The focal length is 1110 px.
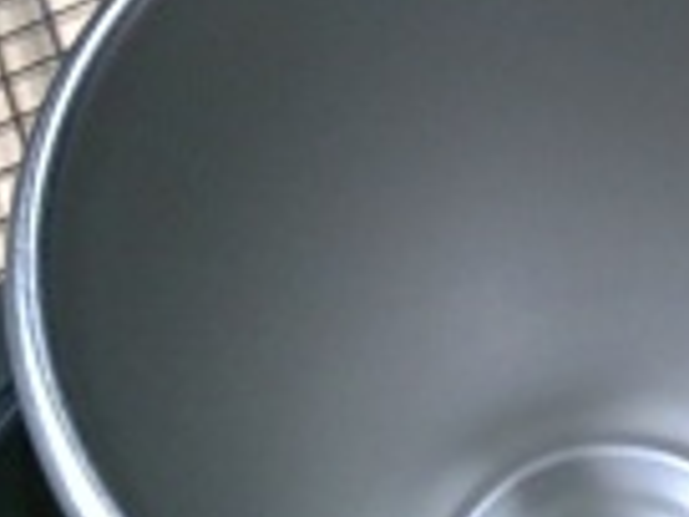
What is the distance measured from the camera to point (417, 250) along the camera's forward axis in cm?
10.5

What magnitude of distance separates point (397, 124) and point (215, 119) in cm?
1.9

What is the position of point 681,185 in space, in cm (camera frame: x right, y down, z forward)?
(3.3, -0.7, 10.4)

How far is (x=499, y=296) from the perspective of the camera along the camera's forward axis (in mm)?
115

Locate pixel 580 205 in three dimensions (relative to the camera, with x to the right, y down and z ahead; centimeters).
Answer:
(2.4, -0.5, 10.8)

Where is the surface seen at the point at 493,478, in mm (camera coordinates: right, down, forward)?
(18, 26, 130)

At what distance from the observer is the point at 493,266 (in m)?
0.11

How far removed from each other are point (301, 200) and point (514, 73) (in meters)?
0.02

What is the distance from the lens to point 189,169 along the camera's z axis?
0.275 feet

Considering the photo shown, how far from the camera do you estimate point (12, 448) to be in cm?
7.1

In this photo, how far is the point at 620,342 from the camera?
0.401ft

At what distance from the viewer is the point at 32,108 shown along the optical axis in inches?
9.74

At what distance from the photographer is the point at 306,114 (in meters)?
0.09

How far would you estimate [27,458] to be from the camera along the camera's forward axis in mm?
73
